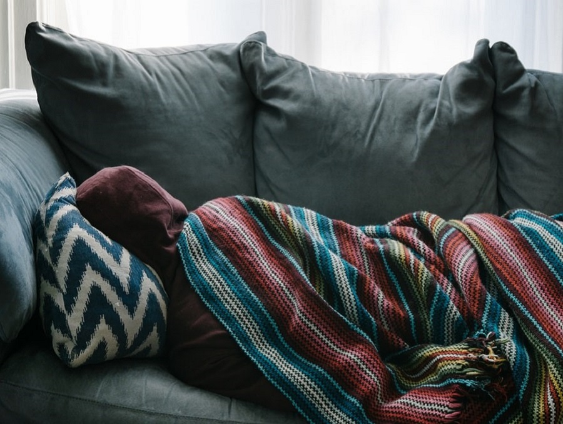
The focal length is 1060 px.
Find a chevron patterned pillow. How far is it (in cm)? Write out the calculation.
Position in the image: (92, 287)
Opposite edges: (45, 197), (130, 355)
Size in pixels = √((130 − 45)² + (355 − 197)²) = 179 px
Real size ≈ 40.0 cm
Distance = focal length × real size / size in pixels = 1060 × 40.0 / 179 = 236.9 cm
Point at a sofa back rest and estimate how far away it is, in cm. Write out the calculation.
Position in the image: (374, 137)
Opposite edges: (256, 124), (494, 152)
Size in pixels = √((494 − 256)² + (152 − 124)²) = 240 px
Real size ≈ 69.8 cm
Distance = focal length × real size / size in pixels = 1060 × 69.8 / 240 = 308.3 cm
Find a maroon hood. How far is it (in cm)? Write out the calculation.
Position in the image: (134, 213)
Opposite edges: (90, 177), (176, 251)
Size in pixels = √((176 − 90)² + (251 − 177)²) = 113 px
Real size ≈ 27.0 cm
Distance = focal length × real size / size in pixels = 1060 × 27.0 / 113 = 253.3 cm
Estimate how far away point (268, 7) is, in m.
3.778
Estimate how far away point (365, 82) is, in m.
3.224
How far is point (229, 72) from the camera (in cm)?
314.9
